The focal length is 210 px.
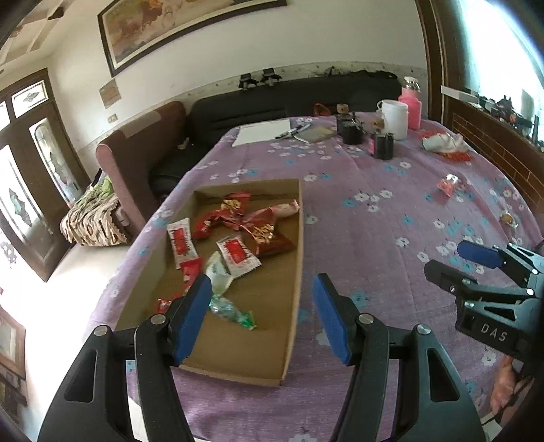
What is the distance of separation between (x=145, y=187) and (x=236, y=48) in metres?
1.356

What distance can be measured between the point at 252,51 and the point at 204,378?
1950mm

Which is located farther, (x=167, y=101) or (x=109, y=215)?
(x=167, y=101)

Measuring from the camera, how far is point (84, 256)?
1.641 m

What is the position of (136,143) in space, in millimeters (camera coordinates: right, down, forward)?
(-853, -543, 1171)

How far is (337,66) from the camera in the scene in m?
1.285

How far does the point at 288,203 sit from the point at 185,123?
173.9cm

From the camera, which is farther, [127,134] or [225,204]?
[127,134]

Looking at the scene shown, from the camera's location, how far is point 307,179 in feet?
1.313

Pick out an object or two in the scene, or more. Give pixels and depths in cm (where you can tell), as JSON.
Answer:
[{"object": "flat cardboard box", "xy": [294, 272]}, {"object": "purple flowered cloth", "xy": [367, 231], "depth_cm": 27.3}, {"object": "green candy", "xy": [233, 311], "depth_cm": 20.9}]

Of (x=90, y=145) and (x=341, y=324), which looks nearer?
(x=341, y=324)

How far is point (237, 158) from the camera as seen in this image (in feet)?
1.776

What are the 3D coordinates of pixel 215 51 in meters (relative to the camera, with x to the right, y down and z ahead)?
(-0.401, -1.478, 1.331)

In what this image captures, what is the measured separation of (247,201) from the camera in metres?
0.344

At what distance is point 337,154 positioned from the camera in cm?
45.6

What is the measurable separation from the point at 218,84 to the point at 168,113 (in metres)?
0.506

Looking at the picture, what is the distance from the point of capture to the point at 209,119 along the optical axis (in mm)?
1536

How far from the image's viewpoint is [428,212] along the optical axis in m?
0.267
